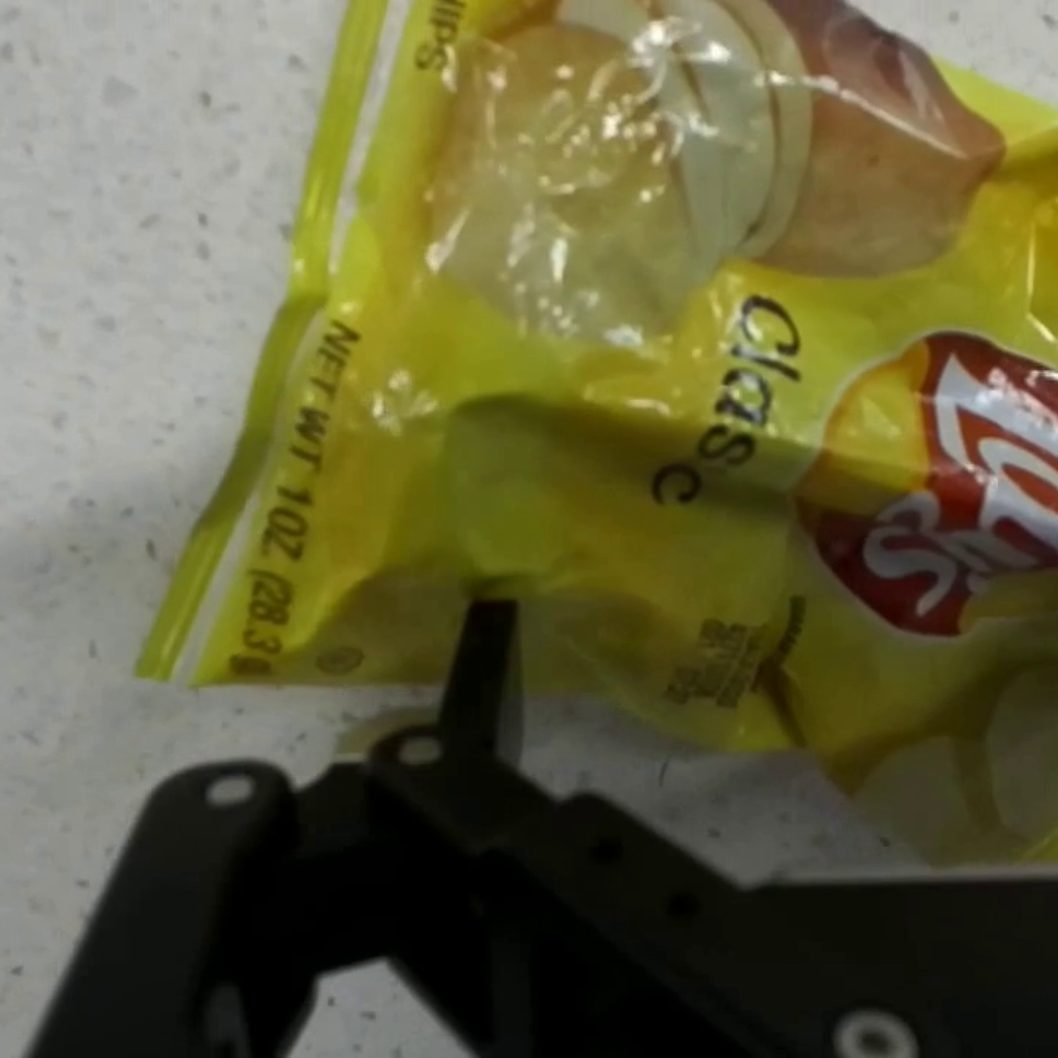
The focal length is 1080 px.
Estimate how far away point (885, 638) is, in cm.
15.4
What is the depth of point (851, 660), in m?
0.16
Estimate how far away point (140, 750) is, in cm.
18.3
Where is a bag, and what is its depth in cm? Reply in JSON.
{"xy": [569, 485], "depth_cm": 13.8}
